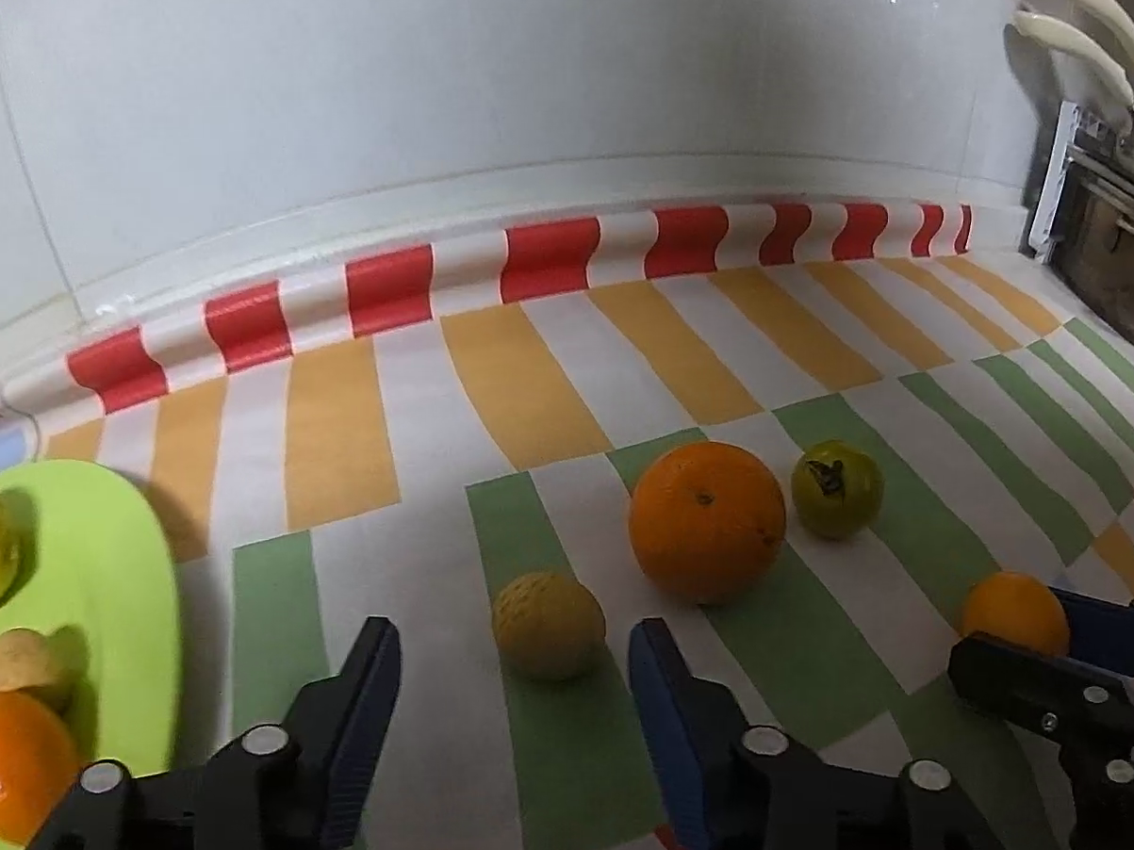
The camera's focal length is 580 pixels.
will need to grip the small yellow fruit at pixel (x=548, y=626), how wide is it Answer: Around 2.7 centimeters across.
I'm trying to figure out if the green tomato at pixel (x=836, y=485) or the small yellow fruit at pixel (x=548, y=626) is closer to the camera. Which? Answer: Going with the small yellow fruit.
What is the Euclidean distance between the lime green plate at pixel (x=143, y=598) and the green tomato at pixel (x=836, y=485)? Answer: Just about 20.0 centimeters.
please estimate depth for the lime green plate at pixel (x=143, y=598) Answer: 13.8 centimeters or so.
